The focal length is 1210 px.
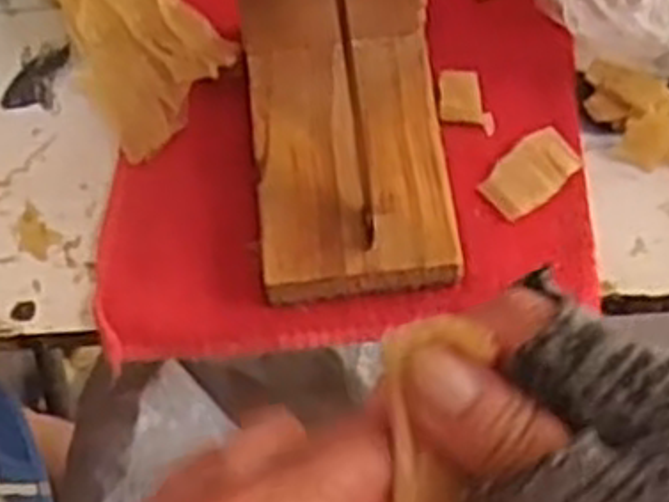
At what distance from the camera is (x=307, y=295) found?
0.367m

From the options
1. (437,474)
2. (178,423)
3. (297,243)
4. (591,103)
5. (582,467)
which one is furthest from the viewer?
(178,423)

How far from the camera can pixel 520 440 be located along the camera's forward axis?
0.261 metres

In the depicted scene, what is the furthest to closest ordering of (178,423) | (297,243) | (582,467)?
(178,423) > (297,243) > (582,467)

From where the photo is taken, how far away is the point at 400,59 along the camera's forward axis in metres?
0.397

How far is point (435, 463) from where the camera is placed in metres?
0.275

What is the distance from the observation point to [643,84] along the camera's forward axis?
0.398 m

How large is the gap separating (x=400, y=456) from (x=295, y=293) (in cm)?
10.3

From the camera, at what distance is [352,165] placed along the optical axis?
37.8cm

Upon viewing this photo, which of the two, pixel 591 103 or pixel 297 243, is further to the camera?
pixel 591 103

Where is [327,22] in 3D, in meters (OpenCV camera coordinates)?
(-0.002, -0.074, 0.386)

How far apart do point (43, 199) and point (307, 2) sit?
11.1 centimetres

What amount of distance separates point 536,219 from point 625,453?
0.139 meters

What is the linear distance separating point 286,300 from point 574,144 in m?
0.109

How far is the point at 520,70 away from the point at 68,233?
0.528 ft

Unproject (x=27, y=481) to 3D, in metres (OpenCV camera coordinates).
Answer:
(-0.129, 0.097, 0.509)

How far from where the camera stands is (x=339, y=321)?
373 mm

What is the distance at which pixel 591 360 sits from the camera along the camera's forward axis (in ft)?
0.857

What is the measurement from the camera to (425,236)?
365mm

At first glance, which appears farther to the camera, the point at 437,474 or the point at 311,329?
the point at 311,329

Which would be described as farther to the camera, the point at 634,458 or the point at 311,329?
the point at 311,329

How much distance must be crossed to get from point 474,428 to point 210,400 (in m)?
0.345

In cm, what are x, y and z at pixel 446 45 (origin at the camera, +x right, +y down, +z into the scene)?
(3.9, -7.1, 41.4)
